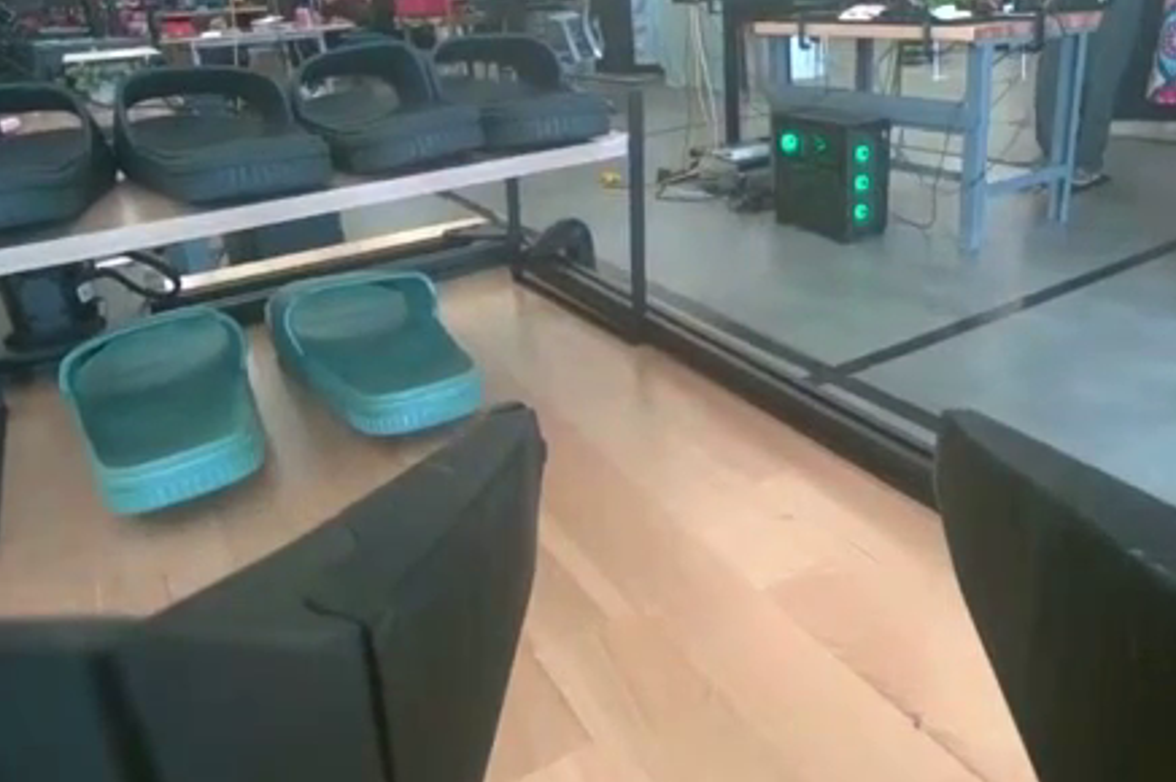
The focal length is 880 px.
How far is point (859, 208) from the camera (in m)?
3.444
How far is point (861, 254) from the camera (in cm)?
332.0
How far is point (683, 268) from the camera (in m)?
3.320
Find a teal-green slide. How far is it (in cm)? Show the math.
Location: (368, 346)
Edges: (299, 377), (444, 328)
Apparent span = √((444 - 299)² + (377 - 328)²) = 153 px
Real span ≈ 9.8 cm
Depth = focal length × real span / apparent span = 880 × 9.8 / 153 = 56.4 cm
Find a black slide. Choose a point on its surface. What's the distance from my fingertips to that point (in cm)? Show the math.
Where the fingertips would meet: at (747, 469), depth ≈ 10.9 cm
Black slide: at (211, 152), depth ≈ 46.5 cm
Ahead = object depth - fingertip depth = 46.5 - 10.9 = 35.6 cm
Right of the fingertips ≈ -25.0 cm
Down from the fingertips ≈ -10.8 cm
Total distance = √(ahead² + right² + down²) = √(35.6² + (-25.0)² + (-10.8)²) = 44.8 cm
